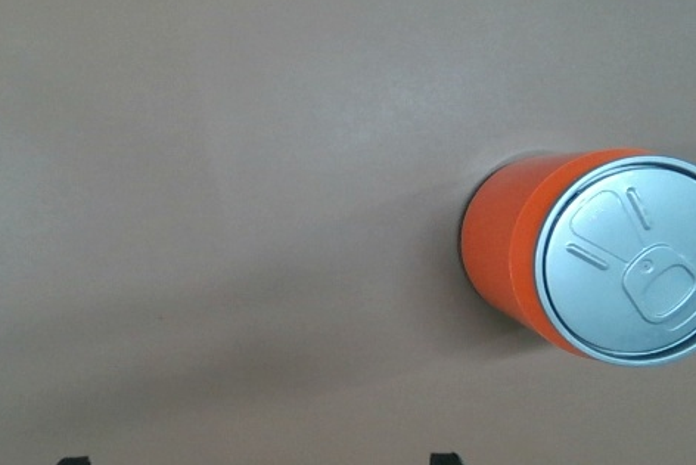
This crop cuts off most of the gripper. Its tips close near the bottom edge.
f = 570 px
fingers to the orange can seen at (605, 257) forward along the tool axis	28.4 cm
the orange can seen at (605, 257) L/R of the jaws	right
